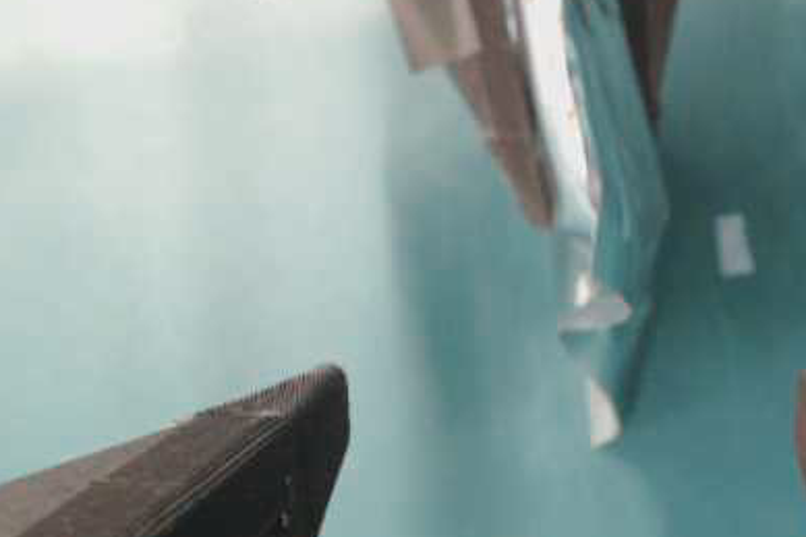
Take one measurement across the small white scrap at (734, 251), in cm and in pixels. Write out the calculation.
Physical span ≈ 1.9 cm
Edges: (729, 213), (738, 275)
Span in the image = √((738 - 729)² + (275 - 213)²) = 63 px
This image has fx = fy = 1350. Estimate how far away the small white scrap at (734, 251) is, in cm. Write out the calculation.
Depth = focal length · physical span / span in the image = 1350 · 1.9 / 63 = 40.7 cm
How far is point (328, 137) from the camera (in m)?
0.410
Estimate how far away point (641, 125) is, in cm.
27.6
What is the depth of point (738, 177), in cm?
40.4
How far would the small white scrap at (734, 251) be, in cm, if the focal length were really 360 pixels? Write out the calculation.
Depth = focal length · physical span / span in the image = 360 · 1.9 / 63 = 10.9 cm
